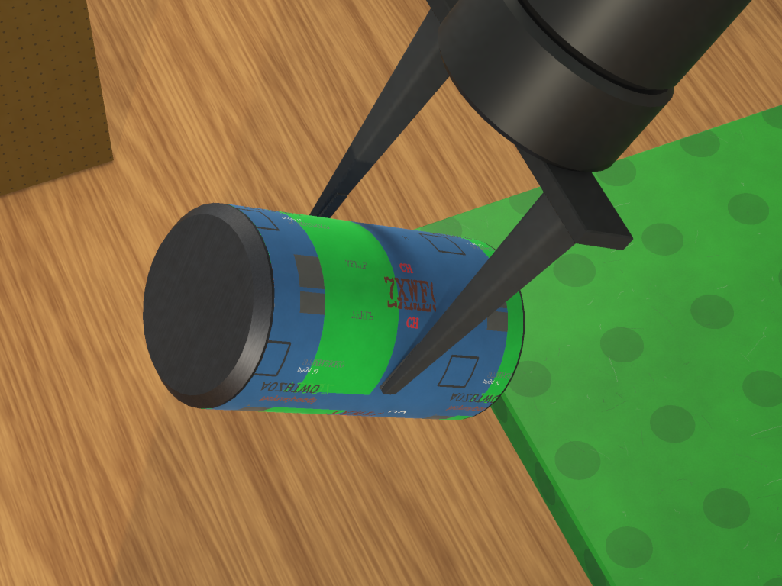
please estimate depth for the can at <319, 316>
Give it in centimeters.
Approximately 58.1 centimetres.

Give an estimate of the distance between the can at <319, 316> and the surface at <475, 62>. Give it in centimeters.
Approximately 9.6 centimetres.

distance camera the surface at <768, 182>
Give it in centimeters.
Approximately 113.8 centimetres.

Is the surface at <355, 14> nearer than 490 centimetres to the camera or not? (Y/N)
Y.

